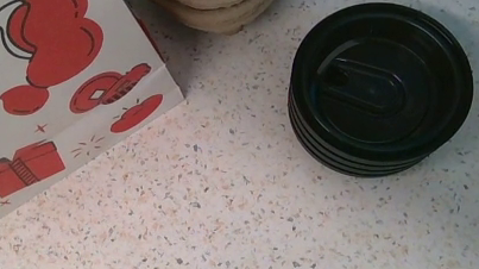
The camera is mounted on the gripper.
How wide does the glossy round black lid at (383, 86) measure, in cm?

8.8 centimetres

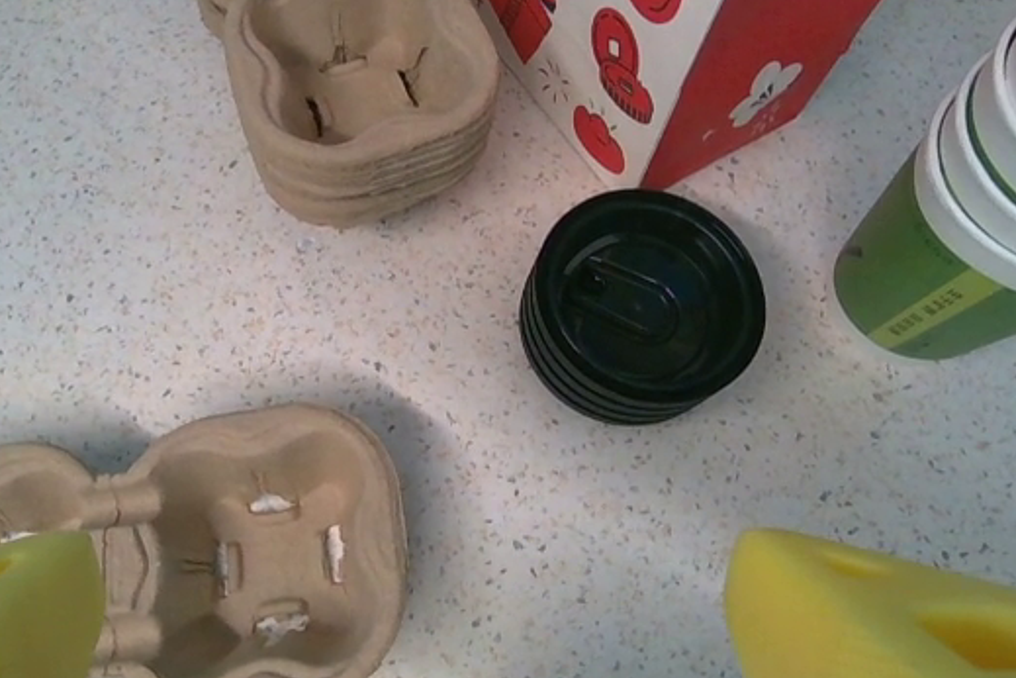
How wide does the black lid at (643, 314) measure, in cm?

9.7 centimetres

